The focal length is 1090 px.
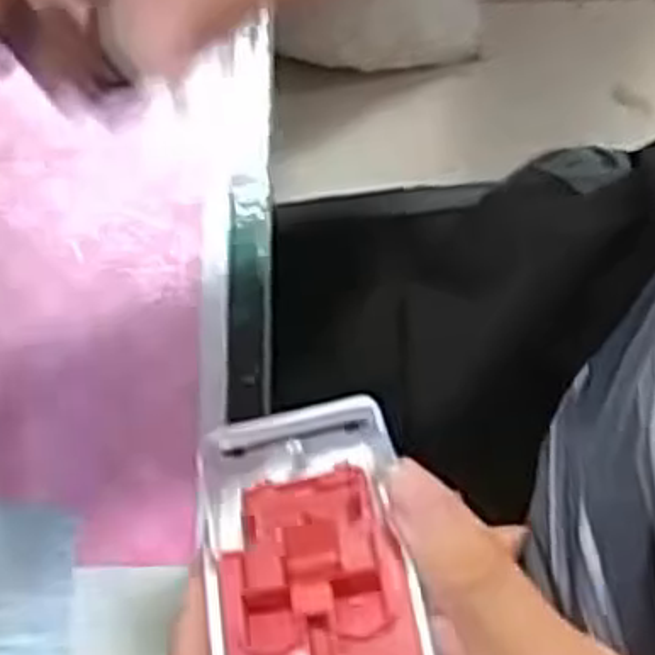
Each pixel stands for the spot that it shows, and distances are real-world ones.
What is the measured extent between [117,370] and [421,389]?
17.2cm

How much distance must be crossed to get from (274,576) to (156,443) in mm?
104

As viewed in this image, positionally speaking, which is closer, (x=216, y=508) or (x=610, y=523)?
(x=216, y=508)

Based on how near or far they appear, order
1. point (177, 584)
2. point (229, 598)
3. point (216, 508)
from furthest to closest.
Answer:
point (177, 584) → point (216, 508) → point (229, 598)

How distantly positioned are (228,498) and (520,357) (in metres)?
0.220

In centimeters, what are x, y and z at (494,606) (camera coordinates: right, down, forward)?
(3.9, 6.5, 25.5)

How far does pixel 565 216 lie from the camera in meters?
0.527

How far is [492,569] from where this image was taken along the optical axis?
0.259 metres

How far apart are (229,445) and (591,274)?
0.815 feet

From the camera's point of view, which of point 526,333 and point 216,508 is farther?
point 526,333

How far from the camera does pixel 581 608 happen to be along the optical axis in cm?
40.7

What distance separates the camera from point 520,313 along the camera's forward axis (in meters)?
0.505

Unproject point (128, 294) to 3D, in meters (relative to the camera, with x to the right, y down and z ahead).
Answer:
(-0.070, -0.012, 0.382)

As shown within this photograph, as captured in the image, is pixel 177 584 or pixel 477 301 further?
pixel 477 301

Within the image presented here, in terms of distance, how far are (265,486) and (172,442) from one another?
7.8cm

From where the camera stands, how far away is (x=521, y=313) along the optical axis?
19.87 inches

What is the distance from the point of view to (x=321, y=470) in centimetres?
31.2

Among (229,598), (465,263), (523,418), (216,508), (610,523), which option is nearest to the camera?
(229,598)

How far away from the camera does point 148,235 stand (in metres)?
0.389

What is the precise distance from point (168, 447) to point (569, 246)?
0.230 meters

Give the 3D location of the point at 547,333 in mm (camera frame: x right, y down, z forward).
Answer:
(97, 3, 495)

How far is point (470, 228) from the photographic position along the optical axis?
55.0 centimetres

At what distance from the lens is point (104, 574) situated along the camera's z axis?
13.72 inches
